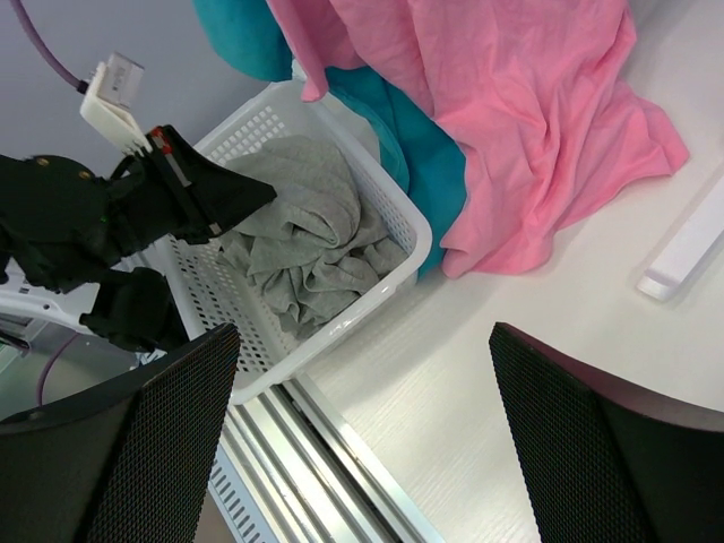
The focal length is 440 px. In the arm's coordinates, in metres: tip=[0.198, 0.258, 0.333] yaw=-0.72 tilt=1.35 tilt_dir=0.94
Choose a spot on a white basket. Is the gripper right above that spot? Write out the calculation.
White basket: at (212, 296)
Going straight down, the gripper lands at: (493, 436)
Error right in the picture ≈ -0.300 m
Error up in the picture ≈ 0.168 m
Picture right, in the arm's axes = (cos(yaw), sin(yaw)) = (cos(-0.72), sin(-0.72)) = (0.752, -0.659)
Picture up, in the arm's axes = (-sin(yaw), cos(yaw)) = (0.659, 0.752)
Move = error right × picture right + error up × picture up = -0.300 × (0.752, -0.659) + 0.168 × (0.659, 0.752) = (-0.115, 0.324) m
Target = tip + move = (0.198, 0.258) + (-0.115, 0.324) = (0.083, 0.582) m
Distance to move = √((-0.115)² + 0.324²) = 0.344 m
Lined up (within 0.02 m)? 0.344 ≥ 0.02, so no
